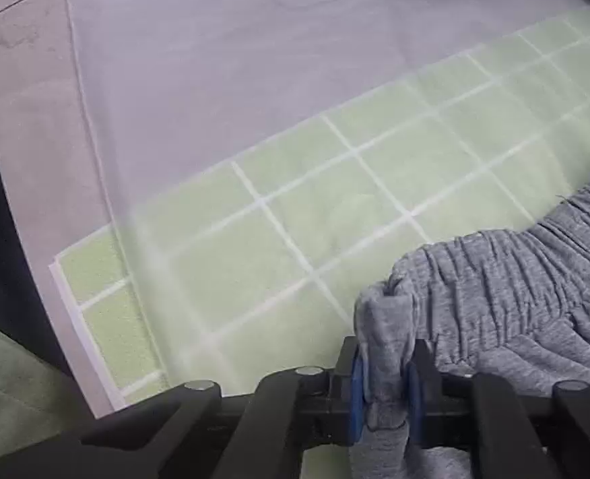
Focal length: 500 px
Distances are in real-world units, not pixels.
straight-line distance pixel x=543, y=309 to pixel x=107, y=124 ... 20.3 cm
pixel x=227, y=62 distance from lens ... 23.9 cm
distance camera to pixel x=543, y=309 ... 16.5 cm
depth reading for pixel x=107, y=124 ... 22.1 cm
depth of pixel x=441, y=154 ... 21.6 cm
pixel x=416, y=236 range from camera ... 19.7 cm
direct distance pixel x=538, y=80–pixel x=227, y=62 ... 16.6 cm
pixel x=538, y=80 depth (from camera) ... 24.1 cm
